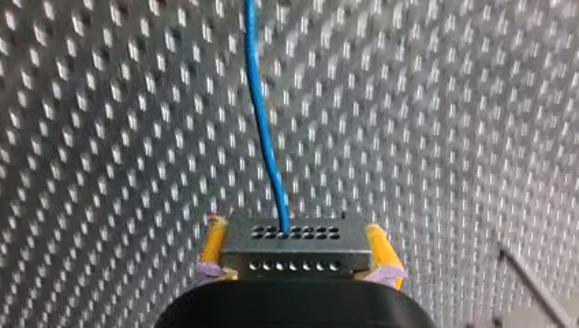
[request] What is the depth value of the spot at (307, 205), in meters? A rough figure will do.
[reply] 0.30m.
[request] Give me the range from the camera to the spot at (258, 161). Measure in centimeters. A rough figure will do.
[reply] 27cm.
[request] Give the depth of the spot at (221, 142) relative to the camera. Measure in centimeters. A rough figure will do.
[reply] 26cm.
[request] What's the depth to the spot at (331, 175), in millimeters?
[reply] 286mm.
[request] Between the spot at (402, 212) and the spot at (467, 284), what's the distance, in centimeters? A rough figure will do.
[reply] 13cm.
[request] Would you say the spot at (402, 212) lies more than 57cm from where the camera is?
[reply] No.
